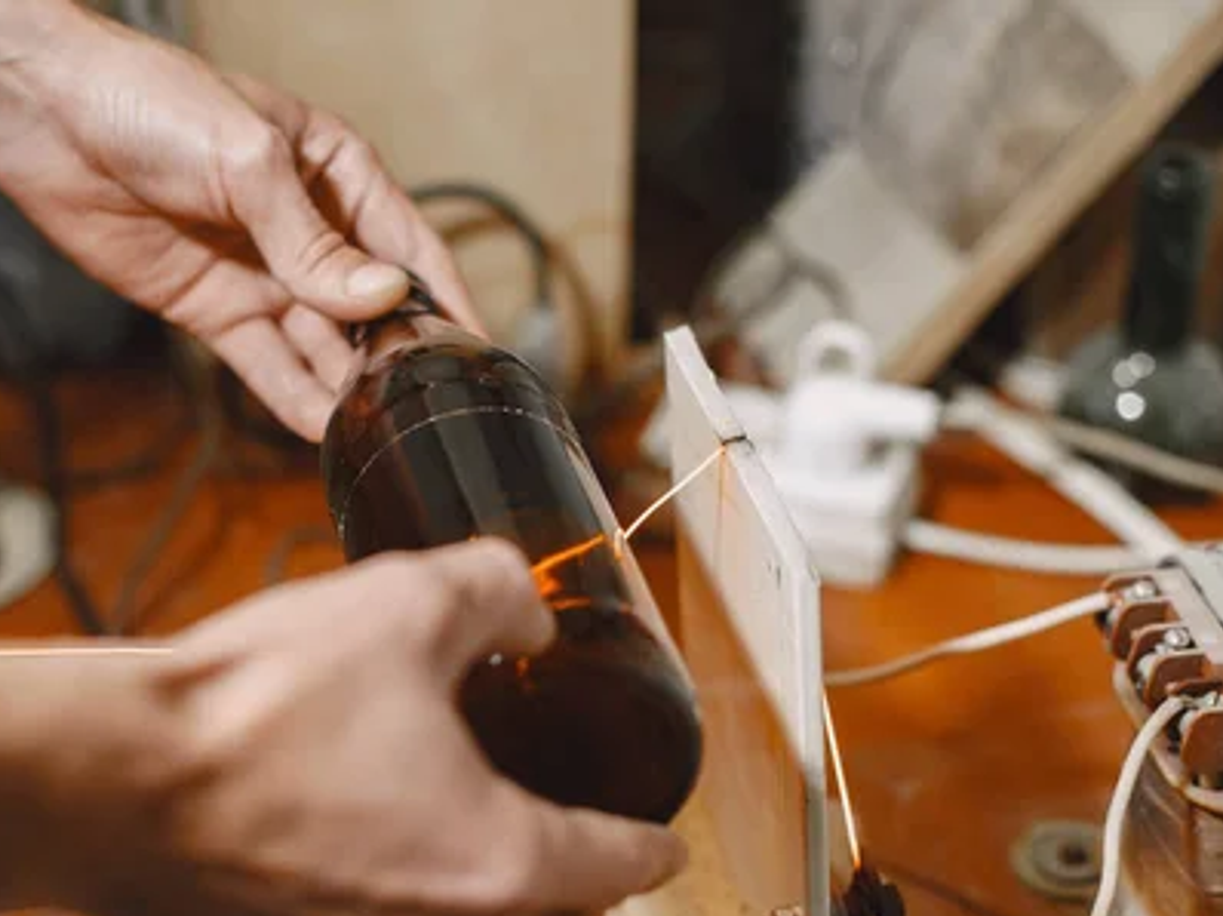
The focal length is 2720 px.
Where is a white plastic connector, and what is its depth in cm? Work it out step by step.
Position in the image: (849, 453)
Edge pixels: (837, 321), (858, 585)
Size in pixels = √((858 − 837)² + (585 − 321)²) = 265 px
Actual size ≈ 9.7 cm
Depth = focal length × actual size ÷ size in pixels = 2720 × 9.7 ÷ 265 = 99.6 cm
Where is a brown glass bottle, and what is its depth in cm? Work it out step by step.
Position in the image: (539, 496)
Edge pixels: (379, 324), (668, 822)
Size in pixels = √((668 − 379)² + (822 − 324)²) = 576 px
Actual size ≈ 14.8 cm
Depth = focal length × actual size ÷ size in pixels = 2720 × 14.8 ÷ 576 = 69.9 cm
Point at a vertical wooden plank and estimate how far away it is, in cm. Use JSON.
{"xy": [754, 687], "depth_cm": 75.6}
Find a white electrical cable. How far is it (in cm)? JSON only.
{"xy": [1092, 914], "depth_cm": 76.7}
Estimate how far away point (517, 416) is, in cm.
72.2
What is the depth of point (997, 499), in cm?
104.2
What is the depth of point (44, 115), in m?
0.874
